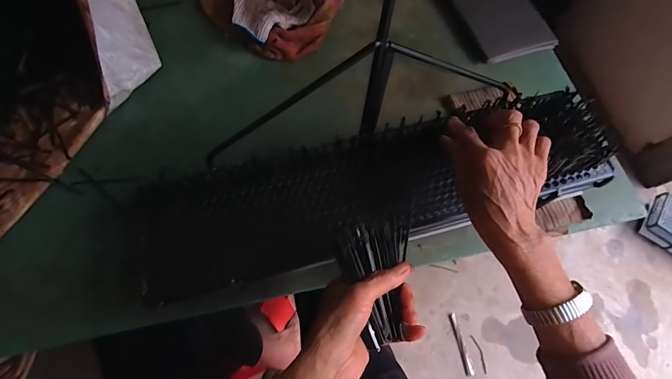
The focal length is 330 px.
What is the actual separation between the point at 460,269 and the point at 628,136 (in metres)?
0.815

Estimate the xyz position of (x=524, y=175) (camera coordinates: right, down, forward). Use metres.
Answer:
(0.186, -0.014, 0.327)

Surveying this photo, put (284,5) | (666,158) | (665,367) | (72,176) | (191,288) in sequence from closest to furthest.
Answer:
(191,288)
(72,176)
(284,5)
(665,367)
(666,158)

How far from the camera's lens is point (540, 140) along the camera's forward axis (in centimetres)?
34.9

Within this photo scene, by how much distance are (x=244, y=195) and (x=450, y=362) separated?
86.8 cm

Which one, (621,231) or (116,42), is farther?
(621,231)

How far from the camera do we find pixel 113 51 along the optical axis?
1.696ft

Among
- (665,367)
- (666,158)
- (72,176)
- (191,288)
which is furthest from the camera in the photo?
(666,158)

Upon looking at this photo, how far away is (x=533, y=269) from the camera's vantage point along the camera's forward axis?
1.004 feet

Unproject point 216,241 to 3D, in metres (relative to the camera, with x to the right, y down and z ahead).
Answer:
(-0.148, 0.065, 0.413)

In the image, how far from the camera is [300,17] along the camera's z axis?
60.8cm

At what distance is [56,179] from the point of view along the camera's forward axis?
493mm

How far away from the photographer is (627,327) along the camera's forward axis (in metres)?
1.034

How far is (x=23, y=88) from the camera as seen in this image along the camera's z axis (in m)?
0.491

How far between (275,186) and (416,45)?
41.8cm

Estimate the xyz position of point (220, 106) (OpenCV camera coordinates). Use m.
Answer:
(-0.195, -0.139, 0.561)

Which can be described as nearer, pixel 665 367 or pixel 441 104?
pixel 441 104

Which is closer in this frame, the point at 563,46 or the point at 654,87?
the point at 654,87

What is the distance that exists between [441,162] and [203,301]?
1.146 feet

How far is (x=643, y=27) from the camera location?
112.6cm

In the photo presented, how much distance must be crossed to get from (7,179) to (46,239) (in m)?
0.116

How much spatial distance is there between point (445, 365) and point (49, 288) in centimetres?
95.3

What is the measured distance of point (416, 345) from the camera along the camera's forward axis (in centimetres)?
97.6
